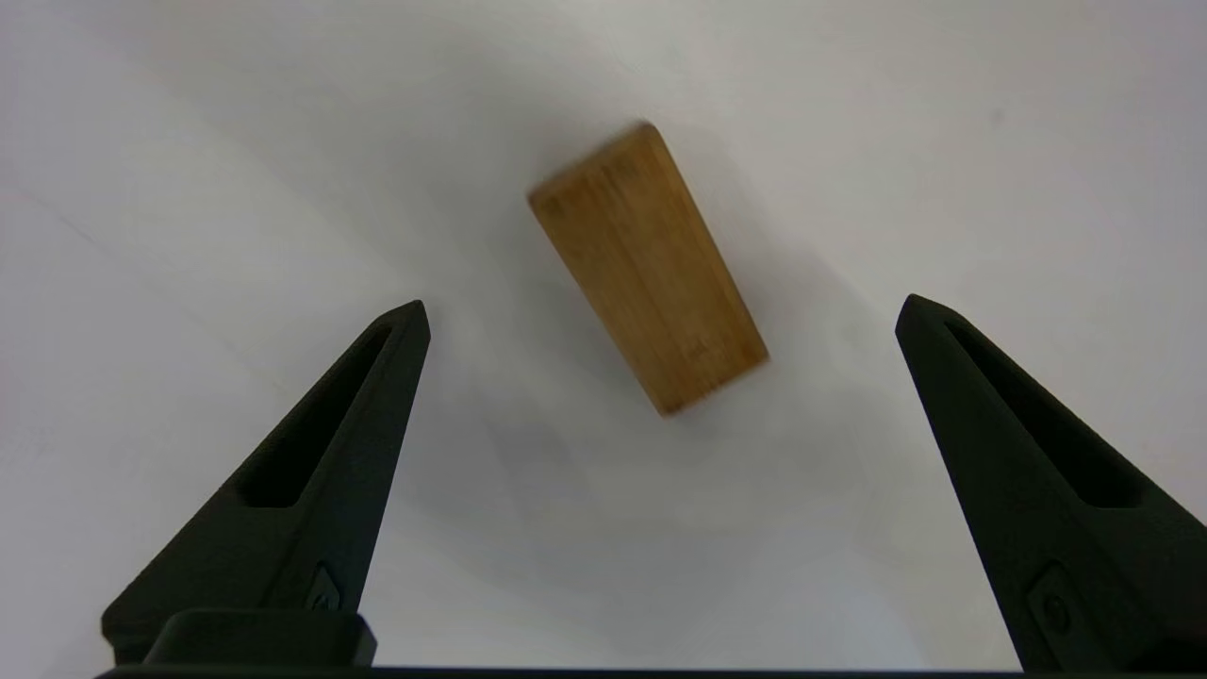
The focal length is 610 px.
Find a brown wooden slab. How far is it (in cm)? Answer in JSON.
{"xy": [614, 208], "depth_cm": 13.9}
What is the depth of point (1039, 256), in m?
0.192
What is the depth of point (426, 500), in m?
0.188
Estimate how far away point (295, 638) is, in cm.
6.0
